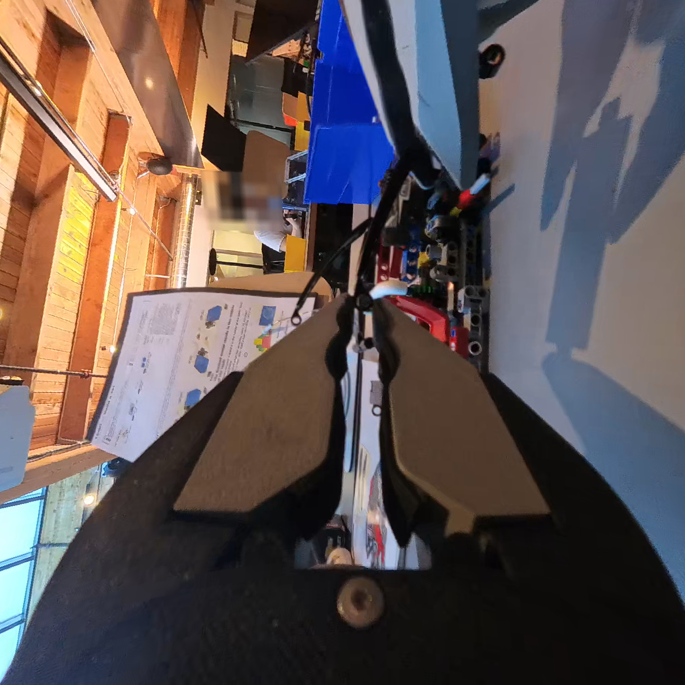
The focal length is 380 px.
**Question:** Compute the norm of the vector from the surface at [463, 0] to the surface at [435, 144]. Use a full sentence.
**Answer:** The distance separating the surface at [463, 0] and the surface at [435, 144] is roughly 36mm.

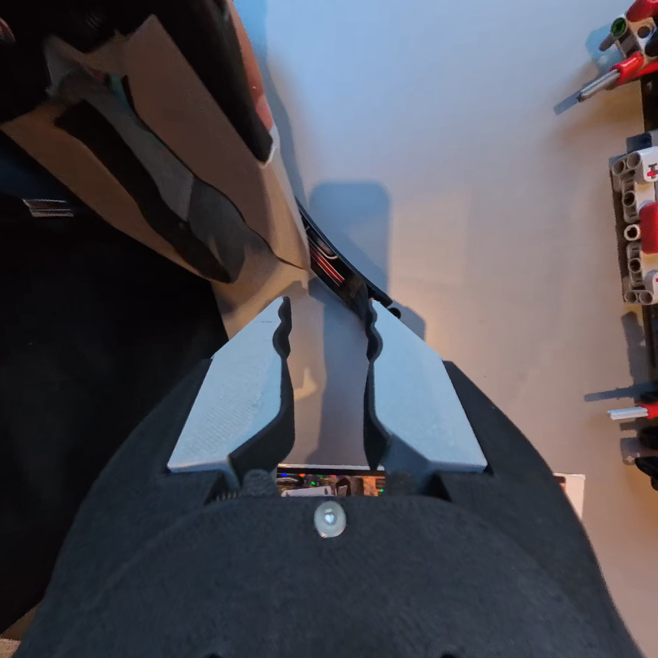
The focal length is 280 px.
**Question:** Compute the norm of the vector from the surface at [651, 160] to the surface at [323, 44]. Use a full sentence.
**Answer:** The distance separating the surface at [651, 160] and the surface at [323, 44] is roughly 170mm.

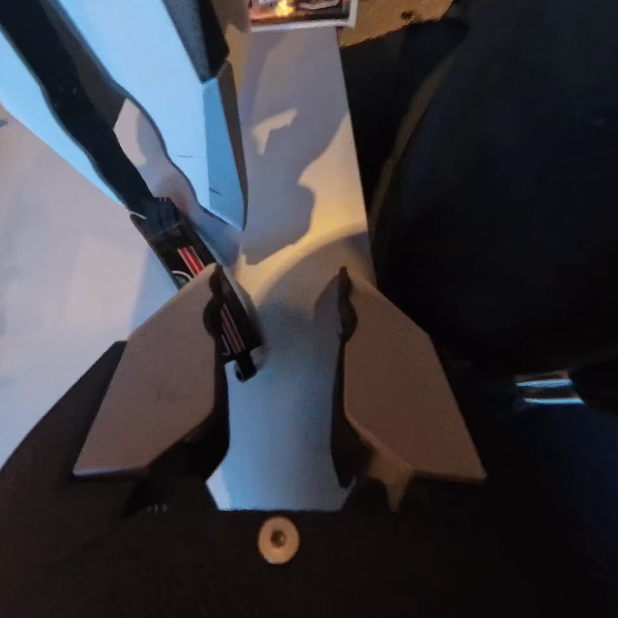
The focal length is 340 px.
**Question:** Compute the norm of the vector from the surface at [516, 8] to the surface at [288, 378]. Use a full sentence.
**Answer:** The distance separating the surface at [516, 8] and the surface at [288, 378] is roughly 151mm.

